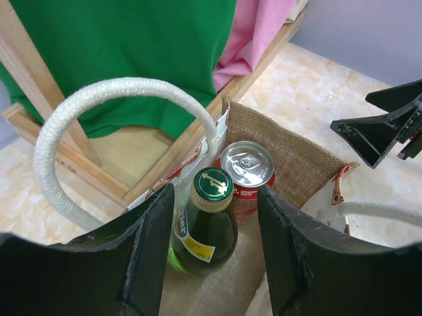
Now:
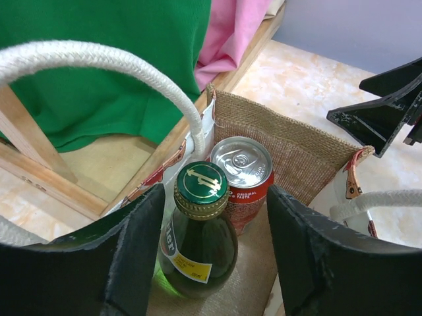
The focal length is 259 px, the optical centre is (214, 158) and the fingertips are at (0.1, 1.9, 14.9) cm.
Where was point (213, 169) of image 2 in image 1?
[222, 174]
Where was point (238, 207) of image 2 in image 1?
[241, 202]
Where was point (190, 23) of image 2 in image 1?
[213, 36]
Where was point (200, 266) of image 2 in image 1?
[205, 247]
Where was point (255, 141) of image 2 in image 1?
[261, 146]
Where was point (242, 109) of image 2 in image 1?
[251, 119]
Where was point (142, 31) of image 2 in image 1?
[170, 39]
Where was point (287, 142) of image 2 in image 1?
[288, 150]
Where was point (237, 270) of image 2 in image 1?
[235, 255]
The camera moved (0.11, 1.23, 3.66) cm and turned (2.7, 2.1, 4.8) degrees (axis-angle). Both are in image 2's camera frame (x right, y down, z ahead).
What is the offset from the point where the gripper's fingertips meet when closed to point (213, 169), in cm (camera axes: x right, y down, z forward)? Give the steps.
Match in image 1: (222, 174)
Lens distortion: small
With the camera's turn undone = (222, 174) rotated by (-2.7, -2.1, -4.8) degrees = (214, 186)
Parallax in y = 186 − 169 = 17 px
Pixels from centre = 186 − 158 = 28 px
Depth = (focal length × move down − pixels from centre × move ahead) / parallax = (259 × 1.23 − 28 × 3.66) / 17 = (318.57 − 102.48) / 17 = 216.09 / 17 = 12.7 cm
Right of the camera = (x − centre x) × depth / focal length = (213 − 214) × 12.7 / 259 = 0.0 cm
Down from the camera = (y − centre y) × depth / focal length = (169 − 158) × 12.7 / 259 = 0.5 cm
From the fingertips = (right, down, depth) − fingertips = (0.0, 0.5, 12.7) − (0.1, 1.9, 14.9) = (-0.1, -1.4, -2.2) cm
Is that point where the fingertips would close? no
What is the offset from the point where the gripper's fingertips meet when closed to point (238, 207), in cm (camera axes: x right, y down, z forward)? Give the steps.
Match in image 1: (241, 202)
Lens distortion: small
With the camera's turn undone = (241, 202) rotated by (-2.7, -2.1, -4.8) degrees = (236, 212)
Parallax in y = 212 − 207 = 5 px, too small to triangulate
Estimated depth ≈ 21.9 cm
Right of the camera = (x − centre x) × depth / focal length = (238 − 214) × 21.9 / 259 = 2.0 cm
Down from the camera = (y − centre y) × depth / focal length = (207 − 158) × 21.9 / 259 = 4.1 cm
From the fingertips = (right, down, depth) − fingertips = (2.0, 4.1, 21.9) − (0.1, 1.9, 14.9) = (1.9, 2.2, 7.0) cm
Is that point where the fingertips would close? no
